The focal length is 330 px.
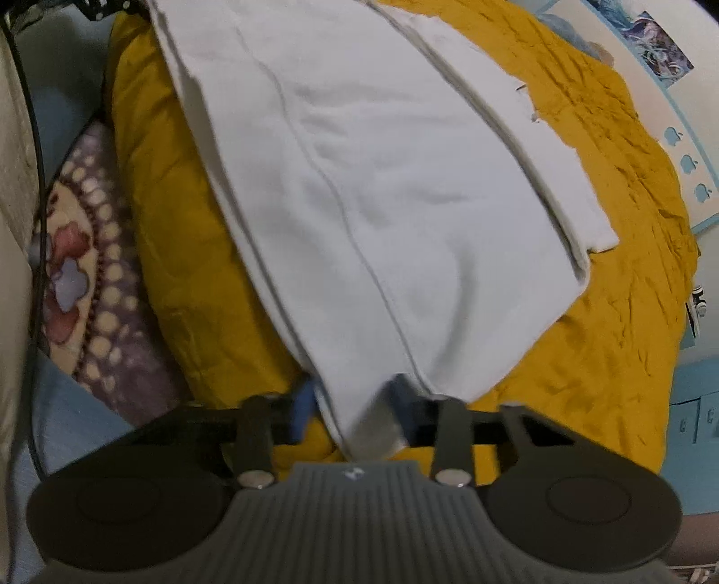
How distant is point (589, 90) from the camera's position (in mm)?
914

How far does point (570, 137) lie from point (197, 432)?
80.8cm

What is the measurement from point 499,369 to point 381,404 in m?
0.103

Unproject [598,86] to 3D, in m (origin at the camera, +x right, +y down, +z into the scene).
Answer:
(1.036, -0.930, 0.910)

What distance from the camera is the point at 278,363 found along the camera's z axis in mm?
141

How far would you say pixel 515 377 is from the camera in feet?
0.702

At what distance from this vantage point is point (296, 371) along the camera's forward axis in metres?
0.139

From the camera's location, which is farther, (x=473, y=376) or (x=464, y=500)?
(x=473, y=376)

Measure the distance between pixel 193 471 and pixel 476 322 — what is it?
0.187 metres

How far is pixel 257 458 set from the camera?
6.5cm

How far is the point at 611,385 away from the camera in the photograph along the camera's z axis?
0.284 m

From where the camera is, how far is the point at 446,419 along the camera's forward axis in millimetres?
83

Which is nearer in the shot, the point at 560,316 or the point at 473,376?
the point at 473,376

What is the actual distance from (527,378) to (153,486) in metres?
0.236

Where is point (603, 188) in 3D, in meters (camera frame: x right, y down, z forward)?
(0.528, -0.249, 0.538)

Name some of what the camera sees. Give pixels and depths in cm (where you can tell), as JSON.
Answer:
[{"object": "yellow cloth", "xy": [606, 314], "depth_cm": 33.6}, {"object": "black cable", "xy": [40, 179]}]

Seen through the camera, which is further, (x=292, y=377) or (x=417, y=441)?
(x=292, y=377)

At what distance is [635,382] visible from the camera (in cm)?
33.4
